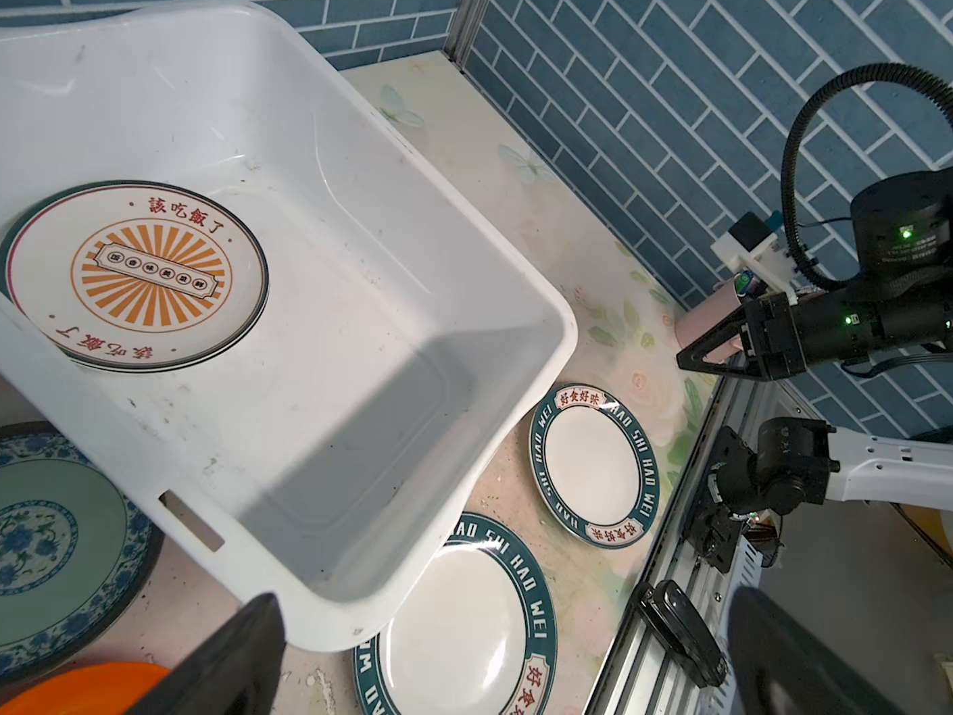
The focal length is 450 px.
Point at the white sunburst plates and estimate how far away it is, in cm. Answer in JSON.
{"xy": [153, 273], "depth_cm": 38.6}
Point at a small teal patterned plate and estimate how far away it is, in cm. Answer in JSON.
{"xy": [6, 547], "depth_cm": 29.3}
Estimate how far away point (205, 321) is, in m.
0.390
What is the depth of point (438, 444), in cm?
45.2
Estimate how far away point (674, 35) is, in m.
0.655
